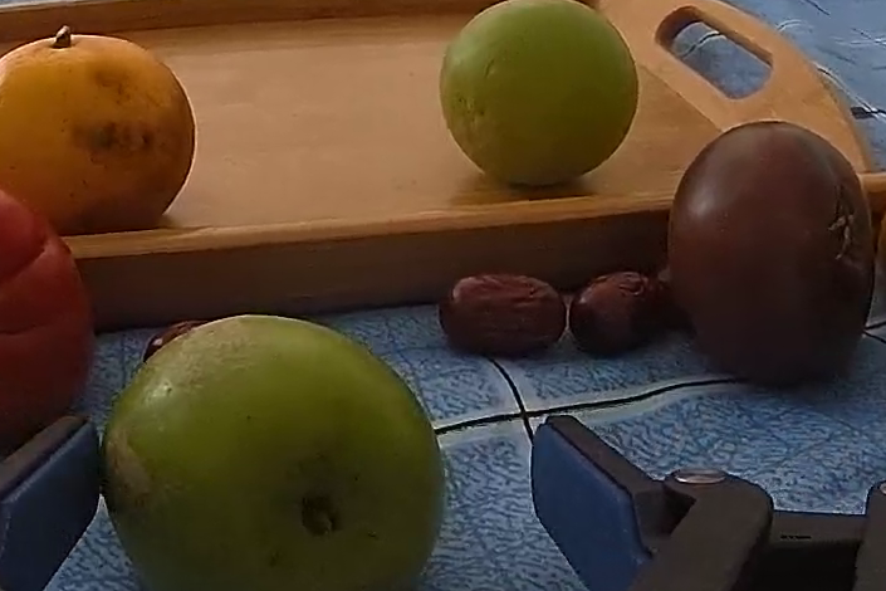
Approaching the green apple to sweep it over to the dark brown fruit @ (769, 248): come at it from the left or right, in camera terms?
Left.
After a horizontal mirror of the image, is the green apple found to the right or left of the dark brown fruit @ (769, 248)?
Right.
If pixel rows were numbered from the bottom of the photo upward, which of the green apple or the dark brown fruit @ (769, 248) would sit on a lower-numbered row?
The dark brown fruit.
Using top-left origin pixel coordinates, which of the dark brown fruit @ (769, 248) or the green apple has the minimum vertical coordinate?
The green apple.
